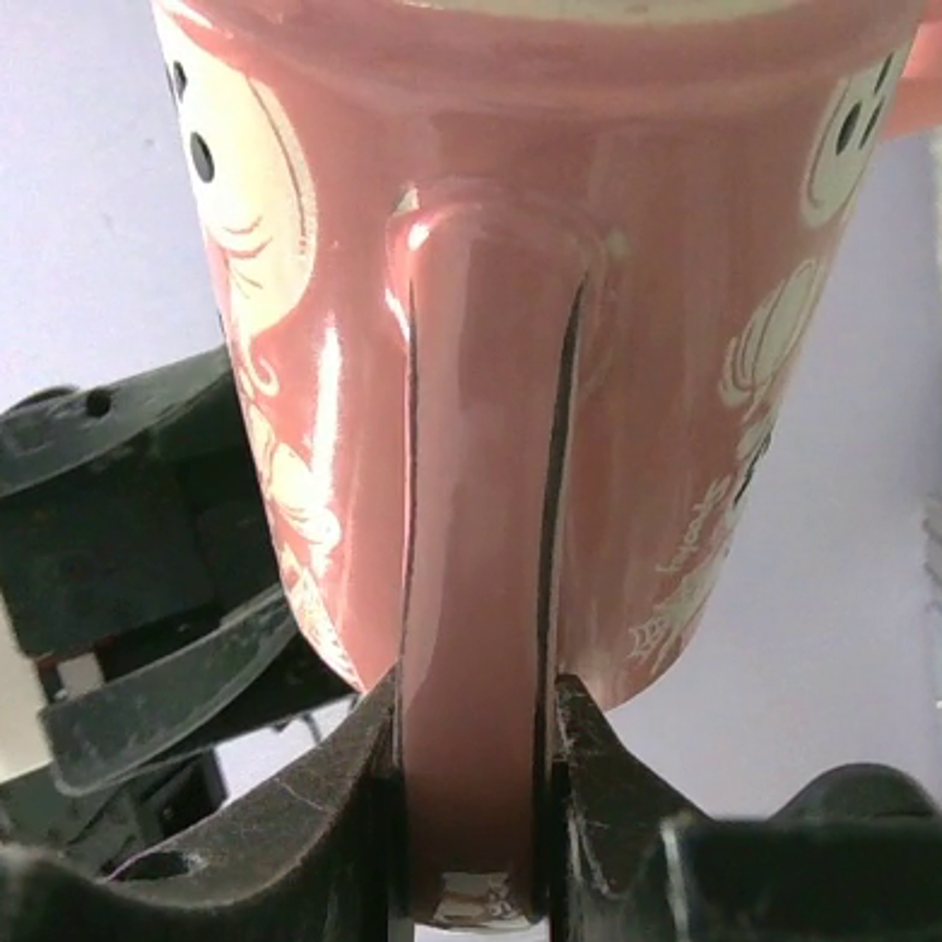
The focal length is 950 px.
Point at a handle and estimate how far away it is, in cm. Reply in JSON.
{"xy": [492, 271], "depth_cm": 8.7}
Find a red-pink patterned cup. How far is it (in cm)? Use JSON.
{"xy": [524, 234], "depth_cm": 8.6}
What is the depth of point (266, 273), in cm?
10.2
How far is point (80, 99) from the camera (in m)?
0.528
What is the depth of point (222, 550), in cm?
24.7
